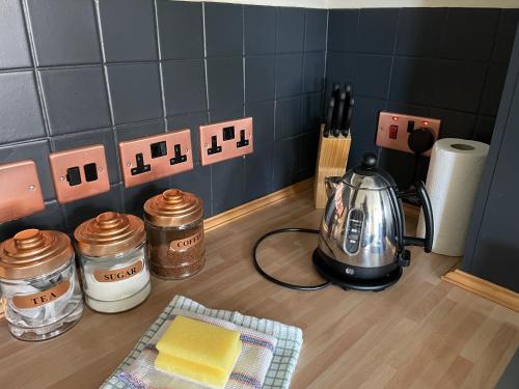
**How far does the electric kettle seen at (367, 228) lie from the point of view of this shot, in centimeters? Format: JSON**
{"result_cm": 95.9}

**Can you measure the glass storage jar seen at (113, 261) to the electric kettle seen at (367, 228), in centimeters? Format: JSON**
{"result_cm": 42.4}

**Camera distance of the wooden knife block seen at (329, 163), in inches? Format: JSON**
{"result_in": 49.7}

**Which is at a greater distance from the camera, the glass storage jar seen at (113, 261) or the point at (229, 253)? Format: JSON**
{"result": "point at (229, 253)"}

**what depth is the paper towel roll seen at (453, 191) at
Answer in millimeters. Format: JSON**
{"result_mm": 1066}

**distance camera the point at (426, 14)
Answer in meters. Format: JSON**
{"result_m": 1.161}

